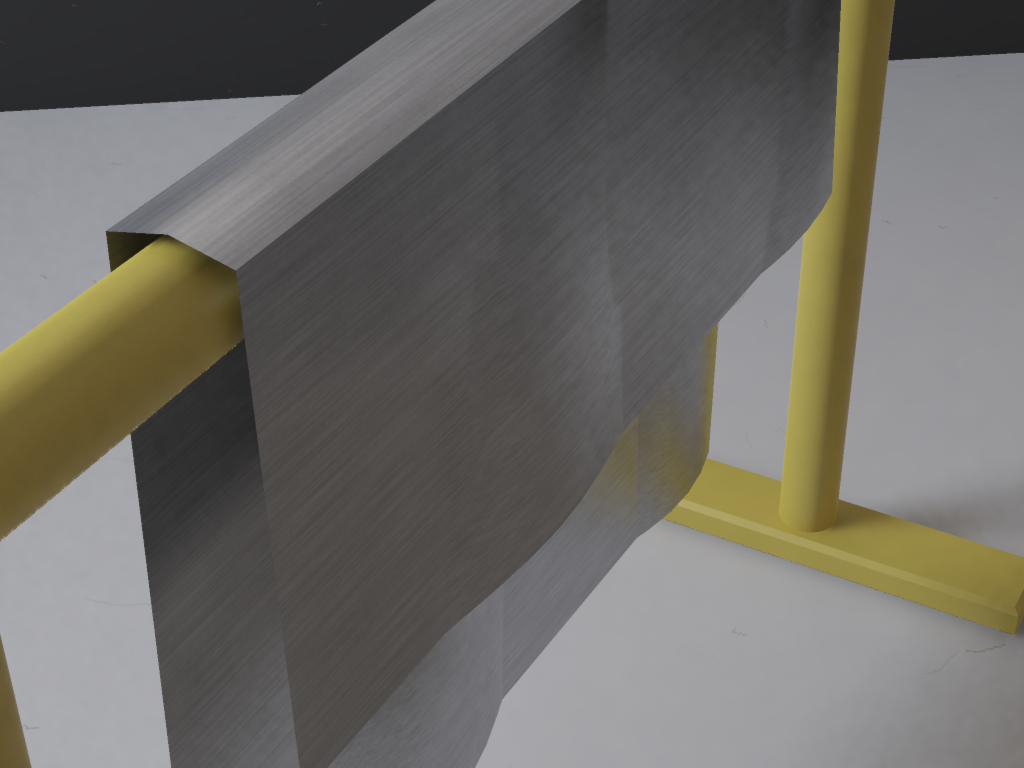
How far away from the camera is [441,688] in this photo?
0.436 metres

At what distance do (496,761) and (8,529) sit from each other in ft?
1.146

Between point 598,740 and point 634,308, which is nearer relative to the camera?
point 634,308

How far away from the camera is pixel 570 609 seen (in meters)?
0.514

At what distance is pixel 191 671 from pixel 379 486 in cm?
5.4

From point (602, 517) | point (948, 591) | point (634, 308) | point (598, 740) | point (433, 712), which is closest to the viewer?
point (634, 308)

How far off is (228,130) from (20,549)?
323 millimetres

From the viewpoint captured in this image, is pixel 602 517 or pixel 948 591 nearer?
pixel 602 517

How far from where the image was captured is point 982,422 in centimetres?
71.3

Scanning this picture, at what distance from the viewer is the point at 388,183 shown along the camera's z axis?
30.0cm

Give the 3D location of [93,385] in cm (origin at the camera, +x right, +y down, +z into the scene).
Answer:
(-5.7, 0.0, 25.2)

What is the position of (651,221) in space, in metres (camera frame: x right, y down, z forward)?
(0.030, -0.035, 0.400)

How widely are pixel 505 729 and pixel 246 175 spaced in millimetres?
332

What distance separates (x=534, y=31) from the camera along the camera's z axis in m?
0.334

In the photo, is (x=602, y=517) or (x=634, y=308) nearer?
(x=634, y=308)

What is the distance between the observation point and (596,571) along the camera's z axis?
20.59 inches

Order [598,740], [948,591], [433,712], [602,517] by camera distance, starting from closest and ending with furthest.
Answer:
[433,712] → [602,517] → [598,740] → [948,591]

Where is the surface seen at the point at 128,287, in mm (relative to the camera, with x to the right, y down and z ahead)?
(-55, -14, 265)

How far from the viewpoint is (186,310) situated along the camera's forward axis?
267mm

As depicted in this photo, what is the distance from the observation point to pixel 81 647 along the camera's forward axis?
61.7 cm

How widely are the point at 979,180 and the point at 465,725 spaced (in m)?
0.506

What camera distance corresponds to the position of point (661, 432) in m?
0.530

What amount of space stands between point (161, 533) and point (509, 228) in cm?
8.4
